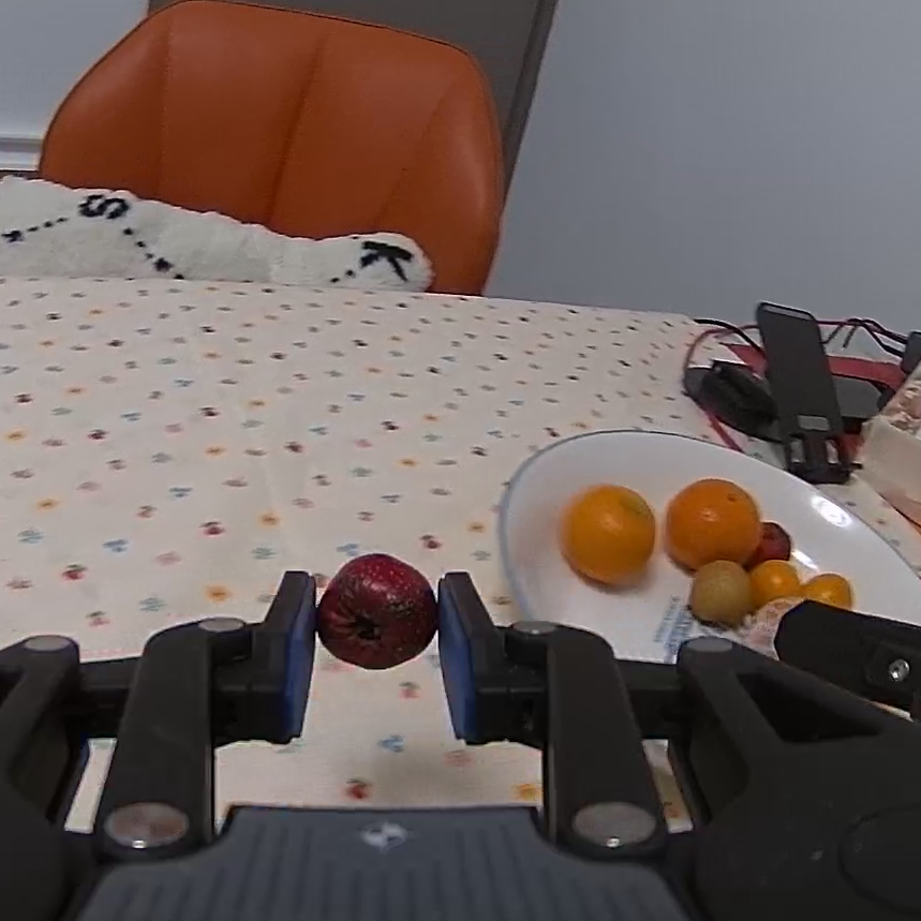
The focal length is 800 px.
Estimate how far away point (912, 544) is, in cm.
38.7
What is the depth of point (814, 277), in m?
1.043
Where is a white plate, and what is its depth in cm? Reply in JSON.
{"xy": [648, 622], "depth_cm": 29.2}
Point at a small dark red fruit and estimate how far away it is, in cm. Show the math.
Position in the image: (380, 607)
Opposite edges: (353, 664), (404, 563)
Apparent size = √((404 − 353)² + (664 − 563)²) = 113 px
Physical size ≈ 2.2 cm
Depth = focal length × physical size / apparent size = 800 × 2.2 / 113 = 15.6 cm
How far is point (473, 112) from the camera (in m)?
0.733
